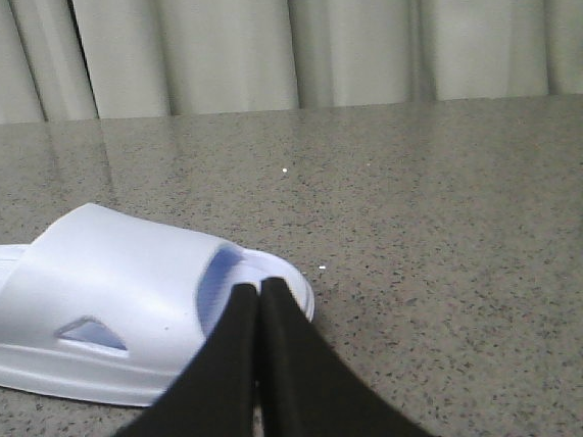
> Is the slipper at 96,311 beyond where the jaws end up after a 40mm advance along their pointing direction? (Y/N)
Y
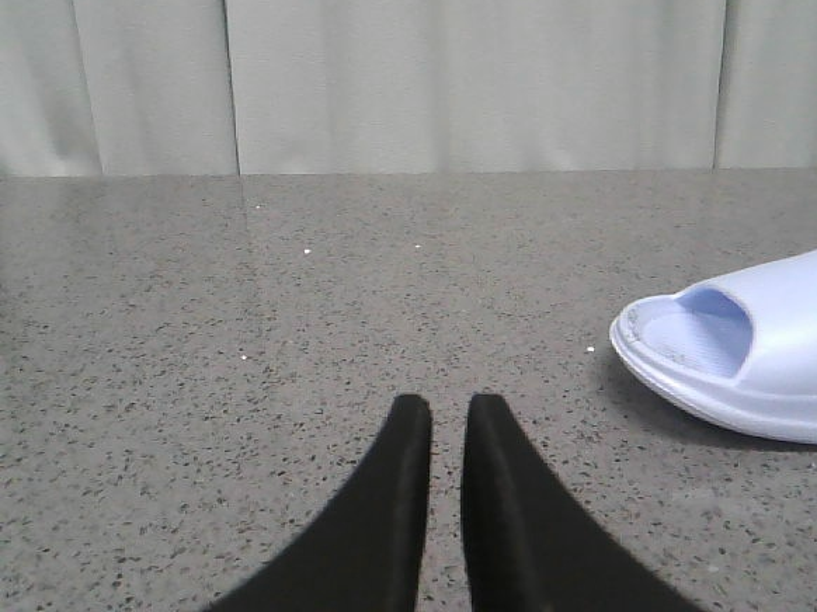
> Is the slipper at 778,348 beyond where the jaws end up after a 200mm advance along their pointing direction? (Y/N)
N
